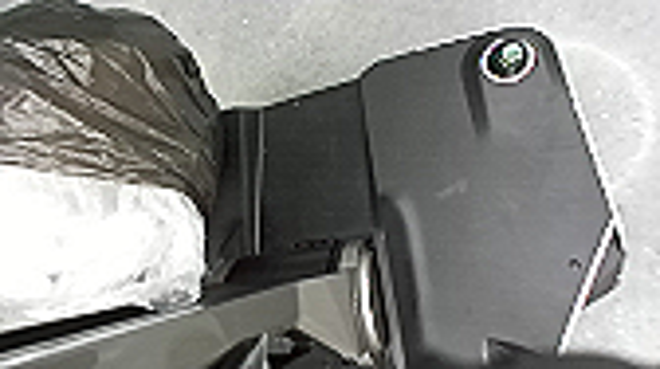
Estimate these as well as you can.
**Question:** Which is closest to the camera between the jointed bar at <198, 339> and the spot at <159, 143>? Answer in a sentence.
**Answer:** Between the jointed bar at <198, 339> and the spot at <159, 143>, the one that comes first in depth is the jointed bar at <198, 339>.

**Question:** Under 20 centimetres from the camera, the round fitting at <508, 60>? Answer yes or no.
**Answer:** no

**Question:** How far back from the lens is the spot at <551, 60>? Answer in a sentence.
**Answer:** The scene depth at the spot at <551, 60> is 38.5 centimetres.

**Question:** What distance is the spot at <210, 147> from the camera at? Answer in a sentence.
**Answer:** The camera is separated from the spot at <210, 147> by 37.4 centimetres.

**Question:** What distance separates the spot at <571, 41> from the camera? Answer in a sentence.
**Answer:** The camera sees the spot at <571, 41> at a depth of 63.0 centimetres.

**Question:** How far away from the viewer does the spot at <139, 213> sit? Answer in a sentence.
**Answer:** The spot at <139, 213> is at a depth of 30.2 centimetres.

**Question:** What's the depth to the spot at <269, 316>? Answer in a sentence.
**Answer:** From the viewpoint of this photo, the spot at <269, 316> is 23.8 centimetres away.

